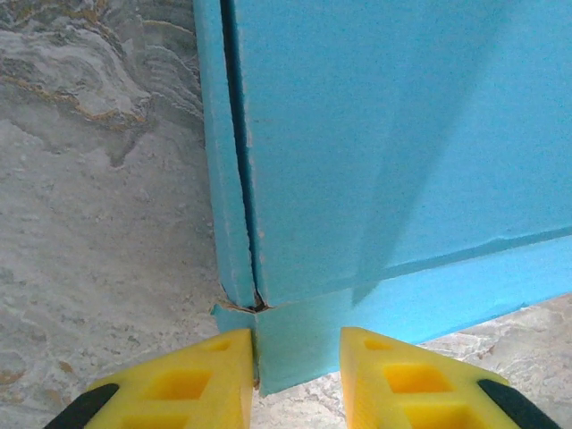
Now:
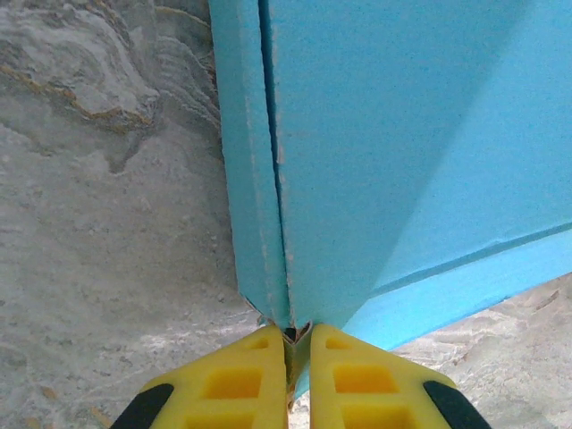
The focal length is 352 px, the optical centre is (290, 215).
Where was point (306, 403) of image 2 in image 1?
[315, 392]
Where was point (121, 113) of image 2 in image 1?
[119, 114]
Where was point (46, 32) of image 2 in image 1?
[52, 50]
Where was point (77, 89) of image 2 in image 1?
[80, 96]
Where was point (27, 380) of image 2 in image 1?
[47, 354]
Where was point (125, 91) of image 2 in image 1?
[121, 95]
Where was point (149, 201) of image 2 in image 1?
[147, 191]
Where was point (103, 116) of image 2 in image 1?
[102, 117]
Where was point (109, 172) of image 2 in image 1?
[110, 166]
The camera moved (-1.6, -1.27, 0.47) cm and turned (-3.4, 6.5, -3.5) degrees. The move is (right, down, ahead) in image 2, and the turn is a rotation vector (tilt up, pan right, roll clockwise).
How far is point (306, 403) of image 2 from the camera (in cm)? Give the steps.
Same point in image 1: (315, 392)
Lens distortion: small
Without the rotation = (315, 392) rotated by (3.4, -6.5, 3.5) degrees = (265, 367)
Disparity in x = 265 - 306 = -41 px
Pixels from centre = 265 - 290 = -25 px
Depth = (focal length * move right - pixels from centre * move ahead) / disparity = (352 * (-1.6) - (-25) * 0.47) / (-41) = (-563.2 - (-11.75)) / (-41) = -551.45 / (-41) = 13.5 cm
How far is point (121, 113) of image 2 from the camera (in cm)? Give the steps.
Same point in image 1: (119, 114)
Lens distortion: small
Without the rotation = (119, 114) rotated by (3.4, -6.5, 3.5) degrees = (70, 71)
Disparity in x = 70 - 121 = -51 px
Pixels from centre = 70 - 290 = -220 px
Depth = (focal length * move right - pixels from centre * move ahead) / disparity = (352 * (-1.6) - (-220) * 0.47) / (-51) = (-563.2 - (-103.4)) / (-51) = -459.8 / (-51) = 9.0 cm
